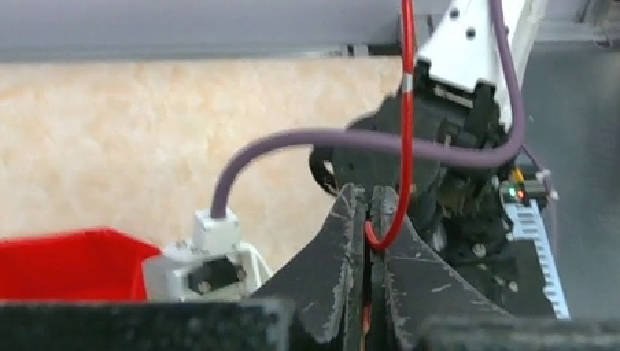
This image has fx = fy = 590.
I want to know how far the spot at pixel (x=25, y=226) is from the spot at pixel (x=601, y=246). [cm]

The spot at pixel (x=25, y=226) and the spot at pixel (x=601, y=246) sit about 65.1 centimeters from each other.

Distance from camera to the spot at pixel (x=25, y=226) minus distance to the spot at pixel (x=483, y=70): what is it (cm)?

With the spot at pixel (x=483, y=70) set to zero depth, the spot at pixel (x=25, y=226) sits at 33.1 centimeters.

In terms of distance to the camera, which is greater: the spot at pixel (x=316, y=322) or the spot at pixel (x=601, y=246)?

Between the spot at pixel (x=316, y=322) and the spot at pixel (x=601, y=246), the greater distance from the camera belongs to the spot at pixel (x=601, y=246).

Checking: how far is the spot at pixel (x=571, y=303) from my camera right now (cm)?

From the viewpoint of this photo, the spot at pixel (x=571, y=303) is 61.6 centimeters away.

